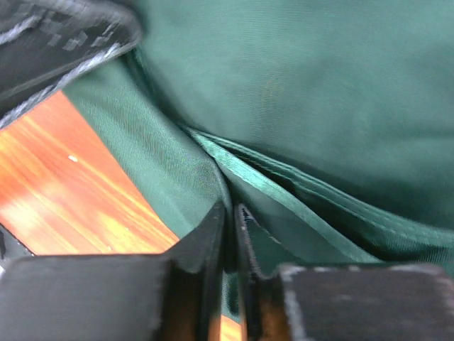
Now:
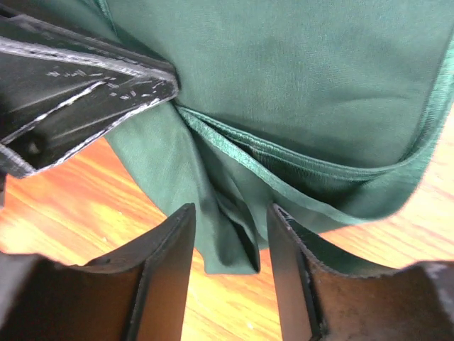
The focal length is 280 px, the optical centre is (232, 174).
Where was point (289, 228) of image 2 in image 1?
on the gripper
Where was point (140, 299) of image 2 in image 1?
on the gripper
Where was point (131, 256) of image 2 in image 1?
on the gripper
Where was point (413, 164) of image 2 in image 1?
out of view
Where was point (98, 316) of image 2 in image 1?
on the gripper
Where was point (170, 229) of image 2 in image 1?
on the gripper
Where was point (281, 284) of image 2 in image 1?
on the gripper
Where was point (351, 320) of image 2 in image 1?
on the gripper
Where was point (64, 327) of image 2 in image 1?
on the gripper
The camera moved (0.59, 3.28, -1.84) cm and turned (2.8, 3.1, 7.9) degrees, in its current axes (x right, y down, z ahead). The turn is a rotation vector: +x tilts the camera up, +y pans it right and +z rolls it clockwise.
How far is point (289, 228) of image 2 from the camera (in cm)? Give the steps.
In image 1: it moves with the camera, so can't triangulate
Depth ~ 10.4 cm
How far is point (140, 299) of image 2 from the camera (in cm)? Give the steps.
In image 1: it moves with the camera, so can't triangulate
Depth ~ 6.3 cm
